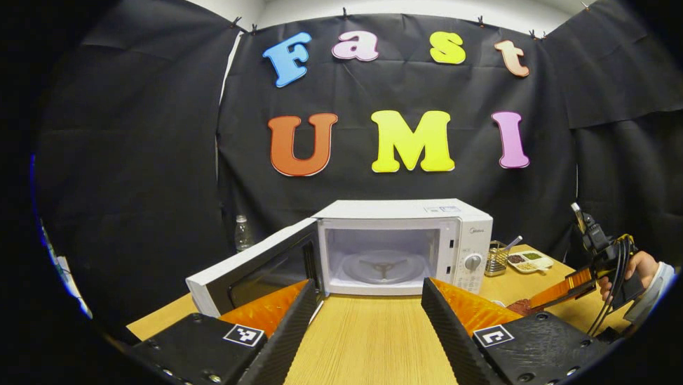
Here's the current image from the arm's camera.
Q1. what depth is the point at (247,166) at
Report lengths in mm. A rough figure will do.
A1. 903 millimeters.

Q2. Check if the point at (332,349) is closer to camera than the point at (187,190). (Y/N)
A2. Y.

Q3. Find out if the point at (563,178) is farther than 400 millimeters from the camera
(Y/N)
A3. Y.

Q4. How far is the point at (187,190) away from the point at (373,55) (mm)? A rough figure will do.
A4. 1037 millimeters.

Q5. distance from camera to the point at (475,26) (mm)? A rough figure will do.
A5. 704 millimeters.

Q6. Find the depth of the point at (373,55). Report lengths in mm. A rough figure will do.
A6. 838 millimeters.

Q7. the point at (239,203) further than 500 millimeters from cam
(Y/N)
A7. Y.

